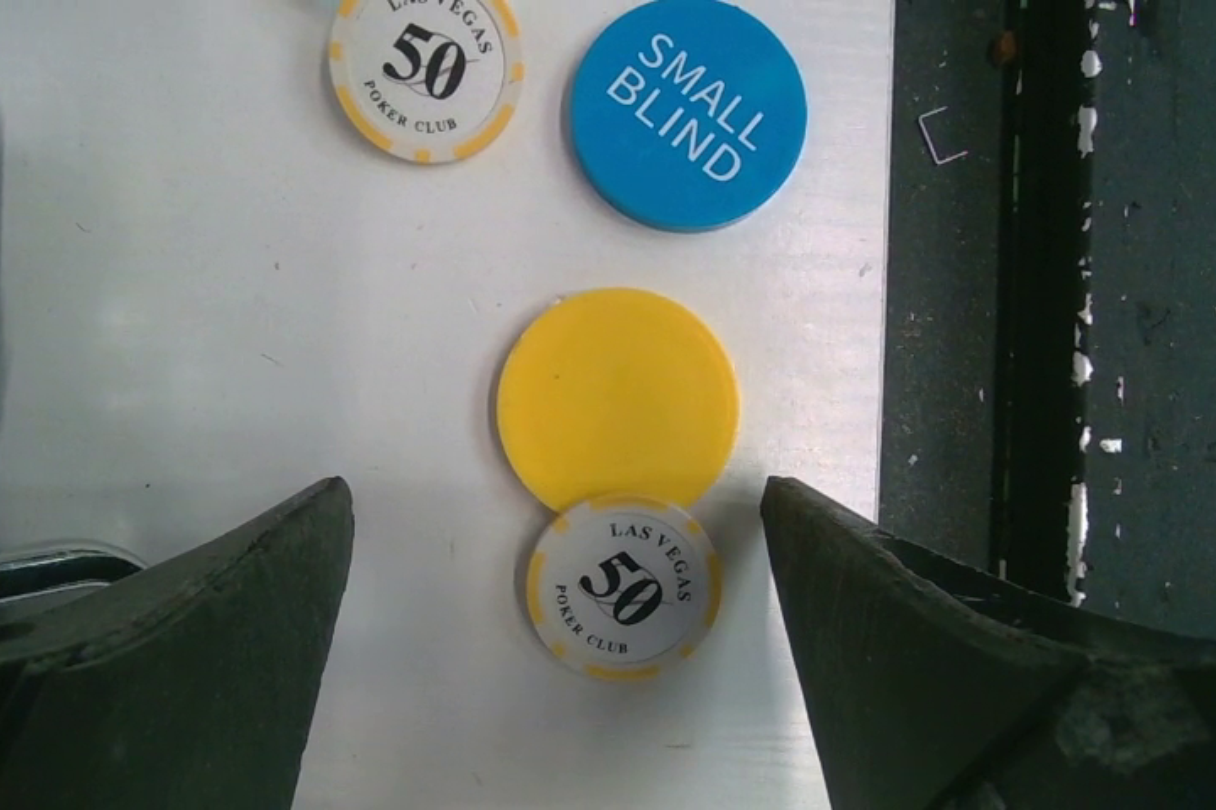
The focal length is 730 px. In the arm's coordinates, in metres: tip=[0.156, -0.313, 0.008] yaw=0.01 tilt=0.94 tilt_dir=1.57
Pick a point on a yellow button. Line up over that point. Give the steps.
Yellow button: pixel (618, 380)
Where the gripper would land: (558, 493)
Error right in the picture ≈ 0.012 m
Error up in the picture ≈ 0.024 m
Picture right, in the arm's axes = (cos(yaw), sin(yaw)) = (cos(0.01), sin(0.01)) = (1.000, 0.010)
Picture up, in the arm's axes = (-sin(yaw), cos(yaw)) = (-0.010, 1.000)
Move = error right · picture right + error up · picture up = 0.012 · (1.000, 0.010) + 0.024 · (-0.010, 1.000) = (0.012, 0.024) m
Goal = tip + move = (0.156, -0.313) + (0.012, 0.024) = (0.168, -0.289) m
Length of the move = √(0.012² + 0.024²) = 0.027 m
Lined up before the move (within 0.02 m)? 0.027 ≥ 0.02, so no
